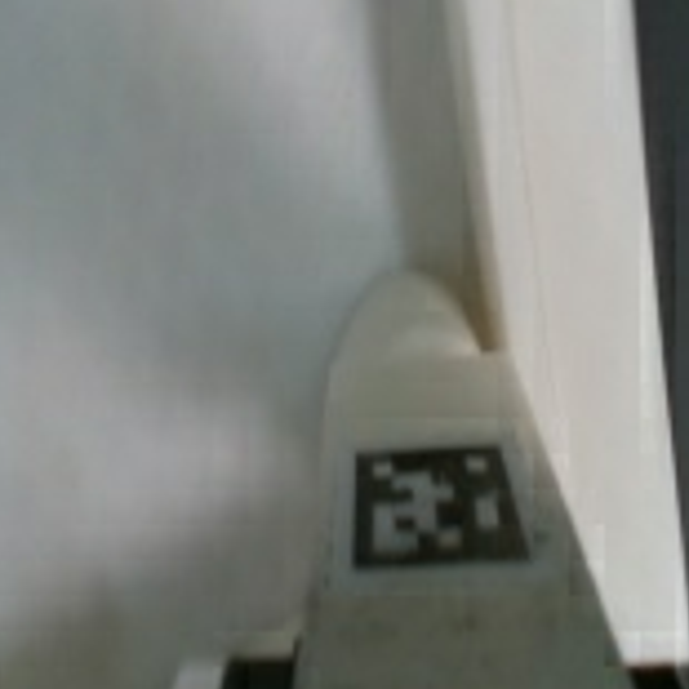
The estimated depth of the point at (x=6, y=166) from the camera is 14.3 centimetres.
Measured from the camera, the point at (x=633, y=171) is 12.0 centimetres away.
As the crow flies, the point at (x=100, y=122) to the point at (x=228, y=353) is 3.6 centimetres.
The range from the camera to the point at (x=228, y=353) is 15.0 centimetres.
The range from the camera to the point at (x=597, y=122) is 11.9 centimetres.
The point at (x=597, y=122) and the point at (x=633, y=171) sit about 0.8 centimetres from each other.
